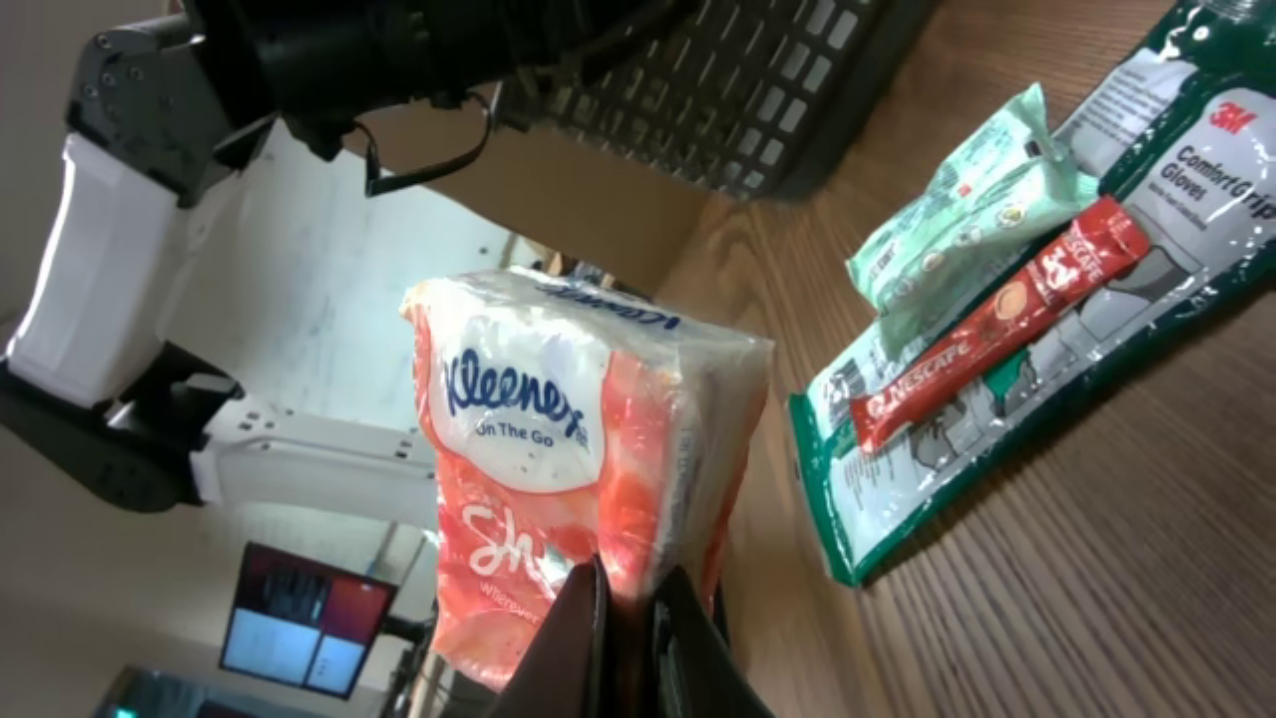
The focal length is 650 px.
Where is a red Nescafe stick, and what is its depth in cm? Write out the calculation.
Position in the image: (997, 322)
Opposite edges: (857, 439), (1131, 220)
Size in pixels = √((1131 − 857)² + (439 − 220)²) = 351 px
Real size ≈ 15.3 cm
Distance = focal length × real size / size in pixels = 650 × 15.3 / 351 = 28.3 cm
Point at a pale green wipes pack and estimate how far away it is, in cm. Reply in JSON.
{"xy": [967, 190], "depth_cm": 30.5}
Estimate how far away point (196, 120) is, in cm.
28.2
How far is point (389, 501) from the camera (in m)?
0.434
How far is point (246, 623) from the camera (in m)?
2.424
